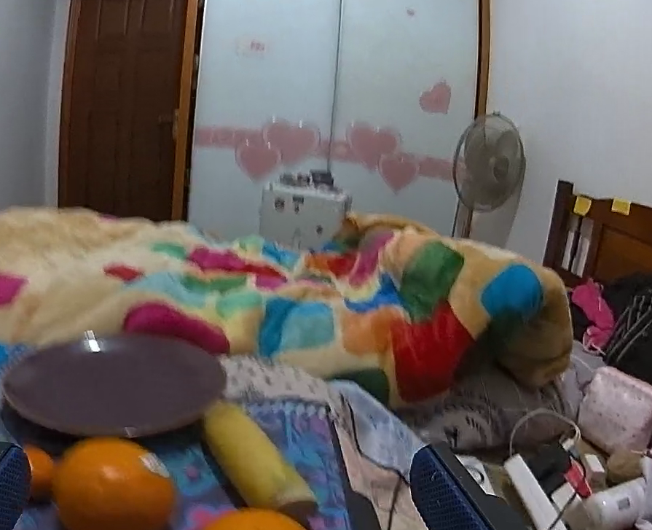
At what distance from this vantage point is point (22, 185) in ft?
7.287

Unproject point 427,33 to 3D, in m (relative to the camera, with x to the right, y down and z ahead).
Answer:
(0.594, -1.210, 2.122)

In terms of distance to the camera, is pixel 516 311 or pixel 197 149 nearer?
pixel 516 311

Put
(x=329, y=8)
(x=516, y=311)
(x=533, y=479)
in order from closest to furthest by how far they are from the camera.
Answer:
(x=533, y=479)
(x=516, y=311)
(x=329, y=8)

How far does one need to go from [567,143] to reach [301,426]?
5.614 feet

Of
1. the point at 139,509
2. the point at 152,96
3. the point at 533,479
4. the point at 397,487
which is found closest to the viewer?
the point at 139,509

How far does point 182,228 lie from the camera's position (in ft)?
3.888

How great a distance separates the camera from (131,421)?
0.985 feet

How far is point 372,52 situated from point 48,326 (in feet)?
6.731

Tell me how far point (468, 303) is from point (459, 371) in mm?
102

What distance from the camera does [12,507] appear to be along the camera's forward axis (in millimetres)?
73

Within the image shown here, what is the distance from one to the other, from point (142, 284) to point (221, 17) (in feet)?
6.127

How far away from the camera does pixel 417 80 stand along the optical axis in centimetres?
217.7

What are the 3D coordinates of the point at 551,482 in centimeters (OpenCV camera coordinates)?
(34.3, 28.7, 53.8)

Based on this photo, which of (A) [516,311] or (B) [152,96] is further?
(B) [152,96]

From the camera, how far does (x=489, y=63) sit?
7.142ft

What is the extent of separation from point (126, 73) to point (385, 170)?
1.707m

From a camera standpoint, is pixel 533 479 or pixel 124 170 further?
pixel 124 170

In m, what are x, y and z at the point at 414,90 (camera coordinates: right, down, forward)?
(0.487, -0.894, 2.187)

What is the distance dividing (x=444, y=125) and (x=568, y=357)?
177.7cm

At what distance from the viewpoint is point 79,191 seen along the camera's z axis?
261.8 cm

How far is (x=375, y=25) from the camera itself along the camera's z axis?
6.841ft

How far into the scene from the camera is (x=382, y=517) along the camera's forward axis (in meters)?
0.451
